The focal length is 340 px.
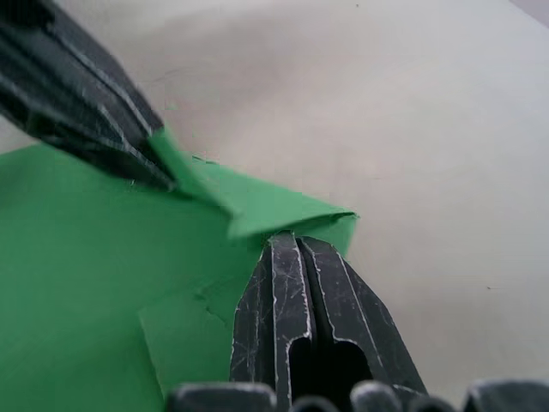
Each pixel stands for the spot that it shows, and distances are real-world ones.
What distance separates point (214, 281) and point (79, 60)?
74 millimetres

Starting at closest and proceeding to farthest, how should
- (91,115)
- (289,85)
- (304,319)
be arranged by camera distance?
(304,319) < (91,115) < (289,85)

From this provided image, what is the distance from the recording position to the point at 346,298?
65mm

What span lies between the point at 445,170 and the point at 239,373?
0.340ft

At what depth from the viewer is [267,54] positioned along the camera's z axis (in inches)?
6.21

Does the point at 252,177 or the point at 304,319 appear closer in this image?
the point at 304,319

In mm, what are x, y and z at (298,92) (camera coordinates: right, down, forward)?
(11, -48, 145)

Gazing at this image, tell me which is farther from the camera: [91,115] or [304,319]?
[91,115]

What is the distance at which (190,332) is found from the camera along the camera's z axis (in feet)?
0.294

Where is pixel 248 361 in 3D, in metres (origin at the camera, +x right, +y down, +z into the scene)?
(-0.004, 0.027, 0.057)

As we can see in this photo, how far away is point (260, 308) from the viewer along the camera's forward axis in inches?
2.55

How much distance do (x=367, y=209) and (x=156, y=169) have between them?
71mm

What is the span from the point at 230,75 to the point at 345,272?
0.375 ft

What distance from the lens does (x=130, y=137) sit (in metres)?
0.096

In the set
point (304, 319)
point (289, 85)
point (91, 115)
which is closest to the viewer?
point (304, 319)

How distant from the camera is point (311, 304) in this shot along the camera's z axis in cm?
6.4

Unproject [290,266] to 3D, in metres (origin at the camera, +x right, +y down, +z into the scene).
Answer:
(0.003, 0.013, 0.071)

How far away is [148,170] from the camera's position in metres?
0.101

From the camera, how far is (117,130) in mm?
94

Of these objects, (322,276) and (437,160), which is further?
(437,160)

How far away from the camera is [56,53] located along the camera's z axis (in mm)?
91

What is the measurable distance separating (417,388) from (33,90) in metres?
0.111

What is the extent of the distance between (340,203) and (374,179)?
0.054ft
